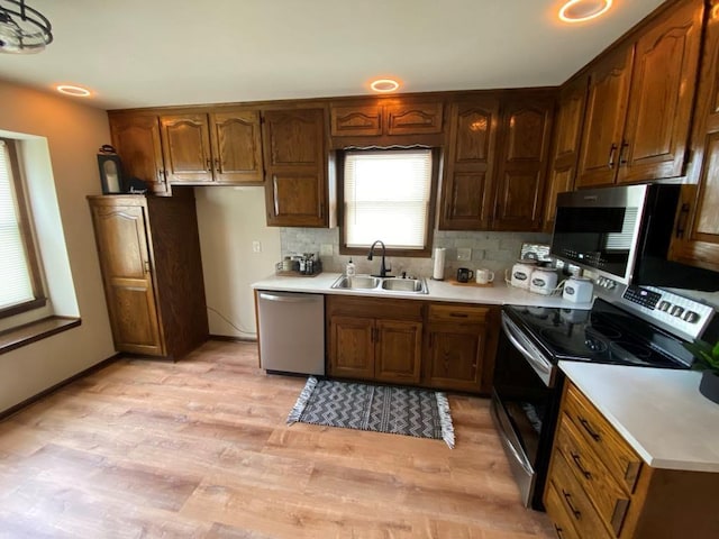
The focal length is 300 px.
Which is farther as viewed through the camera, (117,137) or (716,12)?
(117,137)

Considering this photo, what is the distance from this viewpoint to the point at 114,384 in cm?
262

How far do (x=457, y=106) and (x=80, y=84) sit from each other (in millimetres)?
2764

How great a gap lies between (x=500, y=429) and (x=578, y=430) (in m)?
0.84

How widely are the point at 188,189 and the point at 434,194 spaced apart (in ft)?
8.03

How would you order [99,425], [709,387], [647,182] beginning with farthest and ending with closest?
[99,425] → [647,182] → [709,387]

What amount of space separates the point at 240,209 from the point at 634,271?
3064 mm

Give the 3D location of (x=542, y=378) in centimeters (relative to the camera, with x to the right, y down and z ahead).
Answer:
(89, 54, 147)

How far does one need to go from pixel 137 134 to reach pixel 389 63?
2.38 metres

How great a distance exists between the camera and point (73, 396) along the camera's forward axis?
2.44 metres

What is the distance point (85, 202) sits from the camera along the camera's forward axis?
2.66 m

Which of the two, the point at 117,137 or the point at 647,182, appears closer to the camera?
the point at 647,182

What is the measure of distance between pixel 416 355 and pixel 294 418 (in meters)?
1.04

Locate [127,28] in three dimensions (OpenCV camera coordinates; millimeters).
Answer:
(-1137, -1181, 1473)

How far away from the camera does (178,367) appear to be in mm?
2896

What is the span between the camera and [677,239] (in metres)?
1.18

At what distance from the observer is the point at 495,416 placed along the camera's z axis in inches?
82.7

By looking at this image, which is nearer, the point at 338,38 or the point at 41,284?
the point at 338,38

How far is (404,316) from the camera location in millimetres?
2369

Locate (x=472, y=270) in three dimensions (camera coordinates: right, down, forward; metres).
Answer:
(1.04, 0.01, 2.77)

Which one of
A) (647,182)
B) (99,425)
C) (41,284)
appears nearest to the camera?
(647,182)

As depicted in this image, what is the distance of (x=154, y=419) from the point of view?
220 cm

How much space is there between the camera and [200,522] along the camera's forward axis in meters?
1.49
